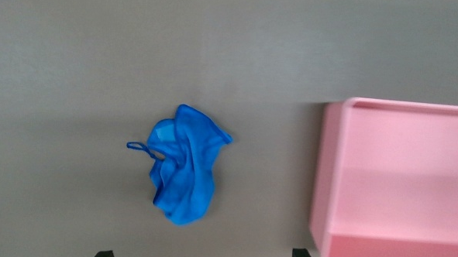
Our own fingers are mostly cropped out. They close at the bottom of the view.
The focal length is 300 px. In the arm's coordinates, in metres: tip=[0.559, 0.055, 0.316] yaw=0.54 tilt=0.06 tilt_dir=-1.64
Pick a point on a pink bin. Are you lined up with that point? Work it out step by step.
Pink bin: at (389, 218)
Where the gripper would land: (221, 150)
Gap right in the image ≈ 0.277 m
Gap up in the image ≈ -0.118 m
Image right, in the arm's axes = (cos(yaw), sin(yaw)) = (cos(0.54), sin(0.54)) = (0.858, 0.514)
Image up, in the arm's axes = (-sin(yaw), cos(yaw)) = (-0.514, 0.858)
Move = gap right × image right + gap up × image up = 0.277 × (0.858, 0.514) + (-0.118) × (-0.514, 0.858) = (0.298, 0.041) m
Goal = tip + move = (0.559, 0.055) + (0.298, 0.041) = (0.857, 0.096) m
Length of the move = √(0.298² + 0.041²) = 0.301 m
Lined up (within 0.02 m)? 0.301 ≥ 0.02, so no
